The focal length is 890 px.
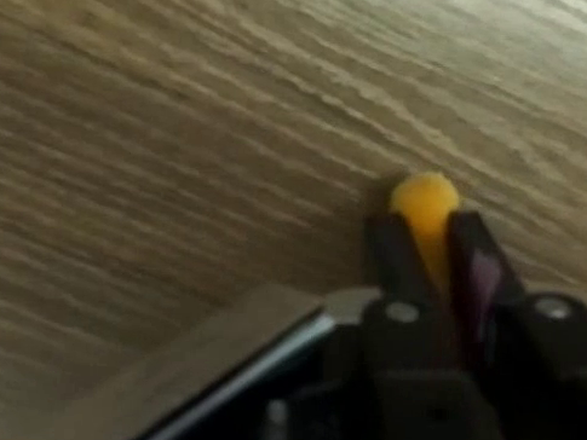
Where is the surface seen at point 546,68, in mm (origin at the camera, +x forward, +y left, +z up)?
(188, -54, 32)

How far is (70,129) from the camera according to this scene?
176mm

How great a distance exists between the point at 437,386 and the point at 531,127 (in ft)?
0.324

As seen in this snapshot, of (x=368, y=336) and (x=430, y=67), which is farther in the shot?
(x=430, y=67)

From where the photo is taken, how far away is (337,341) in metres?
0.127

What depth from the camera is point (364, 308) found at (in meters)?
0.140

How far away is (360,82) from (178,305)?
0.060 m

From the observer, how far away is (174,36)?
0.175 meters

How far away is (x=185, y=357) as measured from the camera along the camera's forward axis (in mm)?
113

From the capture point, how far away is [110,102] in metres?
0.176

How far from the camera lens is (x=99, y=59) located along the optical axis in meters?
0.174

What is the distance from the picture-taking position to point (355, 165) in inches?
7.35

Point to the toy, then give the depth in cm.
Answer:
[423,198], 17.5 cm

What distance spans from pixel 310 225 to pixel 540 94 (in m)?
0.057

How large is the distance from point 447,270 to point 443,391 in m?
0.057

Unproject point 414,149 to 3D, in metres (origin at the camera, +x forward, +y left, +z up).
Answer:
(0.188, -0.026, 0.015)
